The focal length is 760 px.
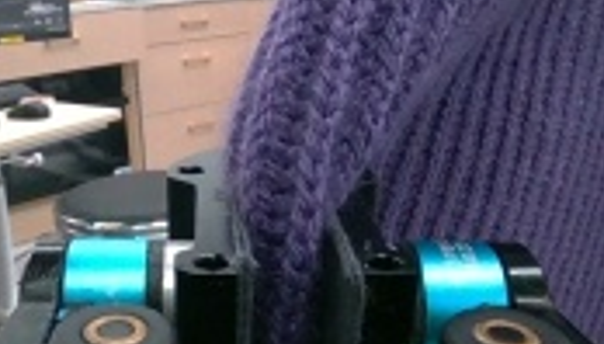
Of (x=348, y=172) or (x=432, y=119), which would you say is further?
(x=432, y=119)

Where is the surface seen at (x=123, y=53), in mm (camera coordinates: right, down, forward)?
(-673, -443, 2767)

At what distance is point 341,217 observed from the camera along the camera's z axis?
3.71 inches

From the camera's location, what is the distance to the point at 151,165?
296.1 centimetres

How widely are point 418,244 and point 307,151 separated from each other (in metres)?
0.02

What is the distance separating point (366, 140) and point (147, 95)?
287.3 cm

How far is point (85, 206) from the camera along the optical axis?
1256mm

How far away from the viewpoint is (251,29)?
3229 millimetres

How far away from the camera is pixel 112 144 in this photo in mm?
2971

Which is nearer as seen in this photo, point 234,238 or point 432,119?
point 234,238

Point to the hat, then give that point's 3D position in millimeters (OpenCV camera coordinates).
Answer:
[567, 78], at (48, -17, 149)

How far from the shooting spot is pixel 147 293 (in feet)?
0.28

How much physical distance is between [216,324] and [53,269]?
2.2 cm

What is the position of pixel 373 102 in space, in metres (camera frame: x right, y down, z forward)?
(0.008, -0.009, 0.095)

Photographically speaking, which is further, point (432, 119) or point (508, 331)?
point (432, 119)

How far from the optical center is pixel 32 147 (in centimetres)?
149.0

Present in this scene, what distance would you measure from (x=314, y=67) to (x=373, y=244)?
0.88 inches

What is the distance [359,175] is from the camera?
0.10 metres
